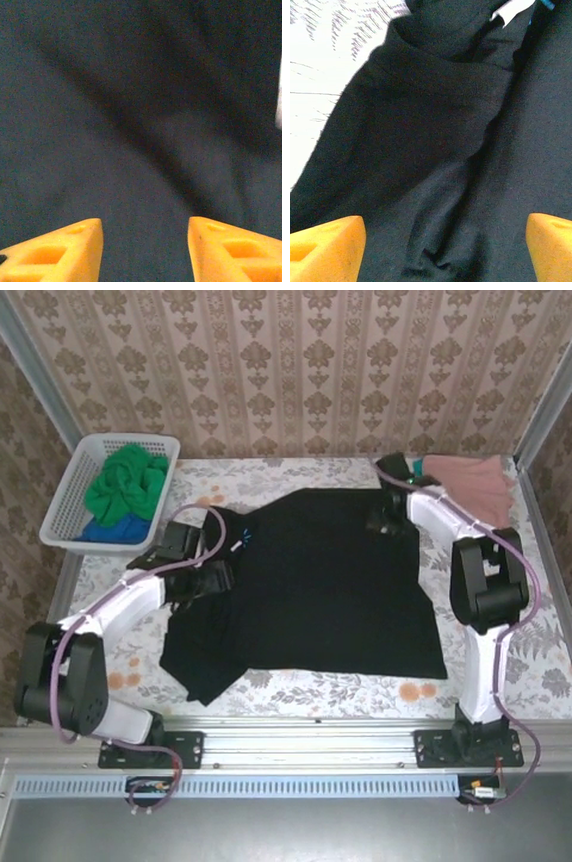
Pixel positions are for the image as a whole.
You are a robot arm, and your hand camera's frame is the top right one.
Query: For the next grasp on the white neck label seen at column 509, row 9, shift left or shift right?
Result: right
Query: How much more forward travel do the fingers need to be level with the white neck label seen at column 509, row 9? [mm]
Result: 99
